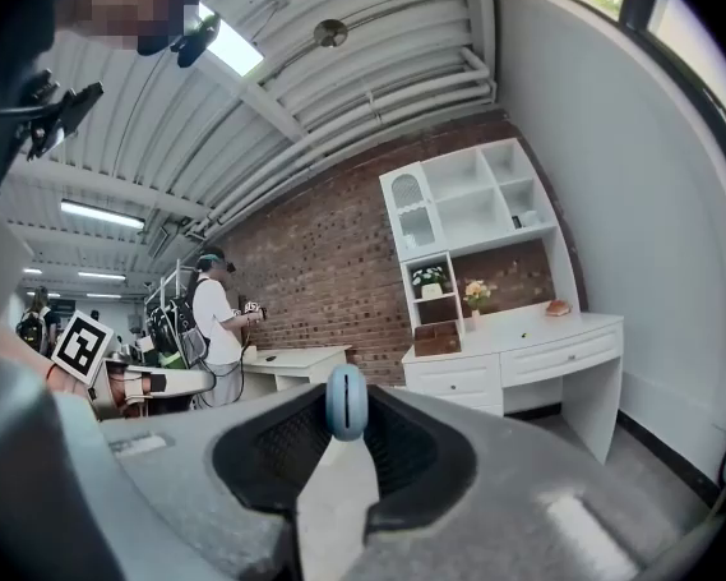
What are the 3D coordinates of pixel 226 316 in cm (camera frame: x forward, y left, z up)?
(97.7, 80.6, -15.6)

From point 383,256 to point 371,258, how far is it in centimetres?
10.1

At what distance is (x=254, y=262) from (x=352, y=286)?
1.395 m

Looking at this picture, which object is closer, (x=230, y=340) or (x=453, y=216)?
(x=230, y=340)

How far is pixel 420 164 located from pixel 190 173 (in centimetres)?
259.8

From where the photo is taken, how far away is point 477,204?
118.2 centimetres

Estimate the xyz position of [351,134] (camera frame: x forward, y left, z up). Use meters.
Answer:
(1.431, 0.086, 1.395)

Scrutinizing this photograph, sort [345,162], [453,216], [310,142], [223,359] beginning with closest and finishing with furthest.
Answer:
[223,359] < [453,216] < [310,142] < [345,162]

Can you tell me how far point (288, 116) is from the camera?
53.54 inches

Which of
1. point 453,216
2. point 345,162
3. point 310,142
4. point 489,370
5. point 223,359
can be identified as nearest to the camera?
point 489,370

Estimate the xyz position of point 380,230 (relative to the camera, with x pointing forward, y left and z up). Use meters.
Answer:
(1.584, -0.155, 0.509)

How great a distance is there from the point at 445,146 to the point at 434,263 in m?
1.136

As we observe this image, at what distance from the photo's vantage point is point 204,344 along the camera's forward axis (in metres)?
0.873

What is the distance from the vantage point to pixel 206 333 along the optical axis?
88.8 centimetres

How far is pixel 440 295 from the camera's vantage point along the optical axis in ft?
3.582

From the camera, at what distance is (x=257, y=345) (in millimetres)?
2060

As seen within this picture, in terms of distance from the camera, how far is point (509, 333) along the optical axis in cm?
83.2

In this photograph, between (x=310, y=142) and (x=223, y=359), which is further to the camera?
(x=310, y=142)

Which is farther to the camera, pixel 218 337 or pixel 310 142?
pixel 310 142

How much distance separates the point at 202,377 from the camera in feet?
0.569

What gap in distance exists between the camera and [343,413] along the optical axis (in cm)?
8.7

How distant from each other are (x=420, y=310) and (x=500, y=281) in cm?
62.4

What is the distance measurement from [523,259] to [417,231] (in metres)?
0.827
